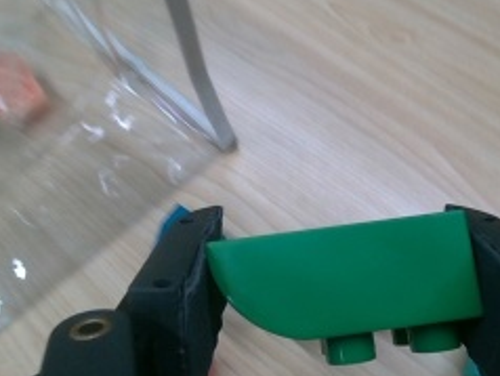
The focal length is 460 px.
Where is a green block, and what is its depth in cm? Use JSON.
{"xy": [332, 284], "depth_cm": 8.3}
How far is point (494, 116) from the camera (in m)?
0.298
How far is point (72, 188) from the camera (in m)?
0.277
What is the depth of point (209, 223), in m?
0.096
